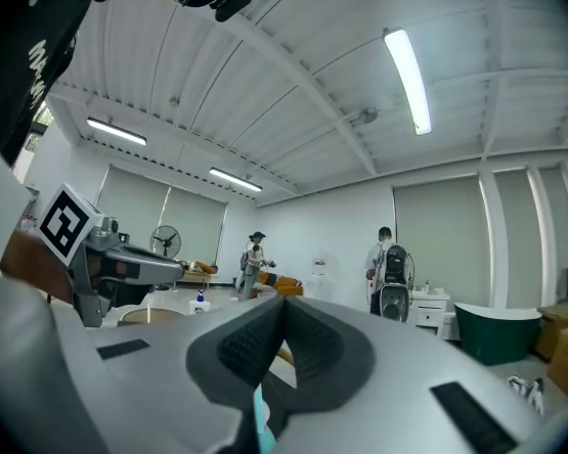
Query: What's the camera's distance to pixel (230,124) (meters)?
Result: 1.895
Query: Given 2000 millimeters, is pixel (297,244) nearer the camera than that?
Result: No
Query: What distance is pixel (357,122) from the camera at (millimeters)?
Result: 1601
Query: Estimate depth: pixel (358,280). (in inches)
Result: 94.2
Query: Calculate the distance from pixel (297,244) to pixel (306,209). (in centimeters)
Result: 87.3
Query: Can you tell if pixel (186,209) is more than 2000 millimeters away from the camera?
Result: Yes
